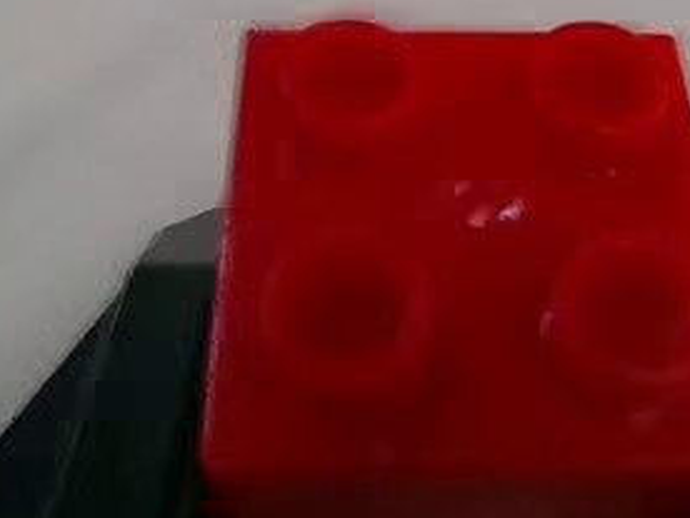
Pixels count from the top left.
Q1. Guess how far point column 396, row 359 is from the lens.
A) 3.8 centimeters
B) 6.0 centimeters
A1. B

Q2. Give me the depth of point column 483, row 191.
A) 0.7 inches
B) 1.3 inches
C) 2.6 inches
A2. C

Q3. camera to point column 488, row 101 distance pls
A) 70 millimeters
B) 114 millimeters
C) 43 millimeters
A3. A

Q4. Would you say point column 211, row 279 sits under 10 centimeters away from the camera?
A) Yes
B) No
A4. A

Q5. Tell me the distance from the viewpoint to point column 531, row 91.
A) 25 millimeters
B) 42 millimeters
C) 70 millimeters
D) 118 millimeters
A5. C

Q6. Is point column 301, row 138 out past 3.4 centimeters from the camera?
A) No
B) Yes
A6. B

